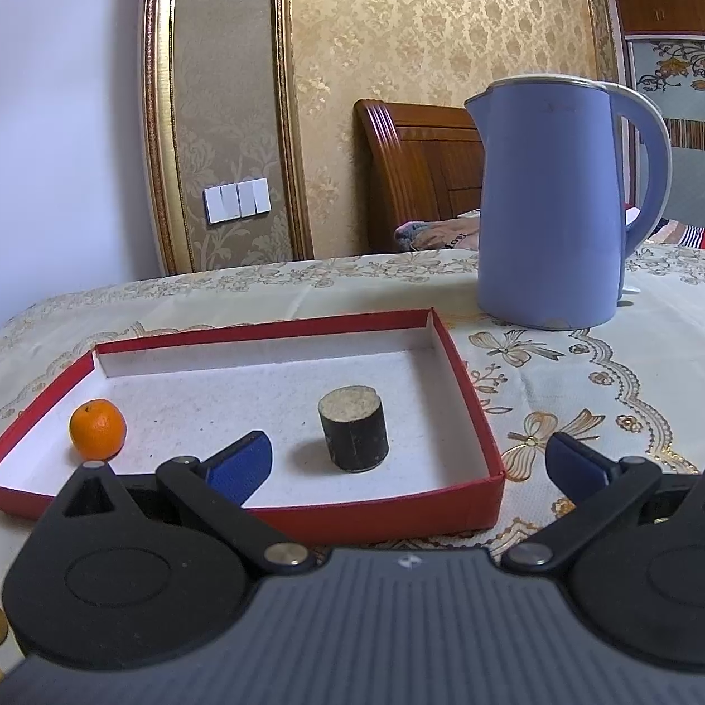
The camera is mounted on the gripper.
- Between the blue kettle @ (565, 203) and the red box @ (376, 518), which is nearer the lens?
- the red box
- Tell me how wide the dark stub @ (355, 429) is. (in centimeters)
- 3.2 centimeters
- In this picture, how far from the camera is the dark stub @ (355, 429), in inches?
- 7.9 inches
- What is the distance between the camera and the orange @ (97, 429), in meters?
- 0.206 meters
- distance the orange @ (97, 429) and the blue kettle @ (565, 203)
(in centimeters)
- 39.8 centimeters
